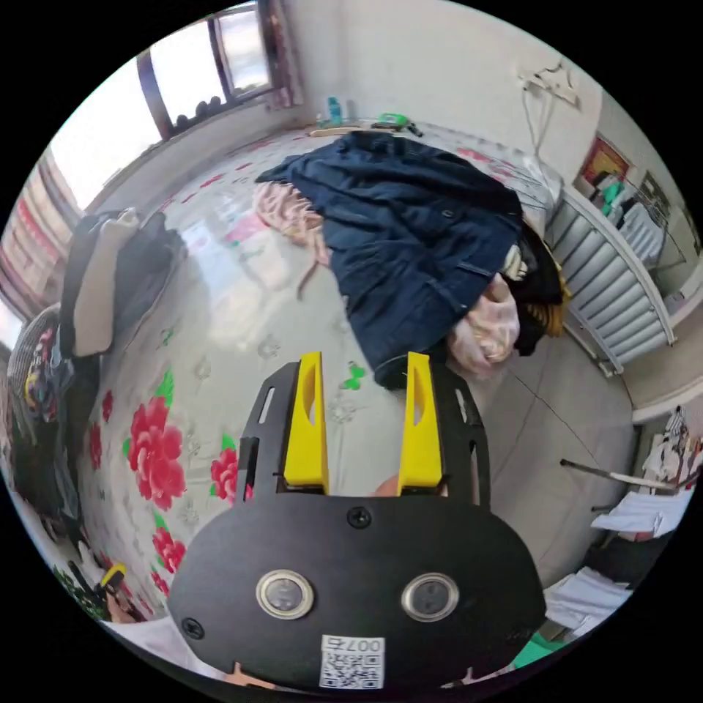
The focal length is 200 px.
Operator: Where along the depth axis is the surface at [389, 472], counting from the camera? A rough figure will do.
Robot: 21 cm
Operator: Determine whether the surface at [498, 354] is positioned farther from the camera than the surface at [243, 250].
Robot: no
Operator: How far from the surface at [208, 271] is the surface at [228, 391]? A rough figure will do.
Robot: 30 cm
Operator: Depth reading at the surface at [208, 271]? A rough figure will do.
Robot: 37 cm
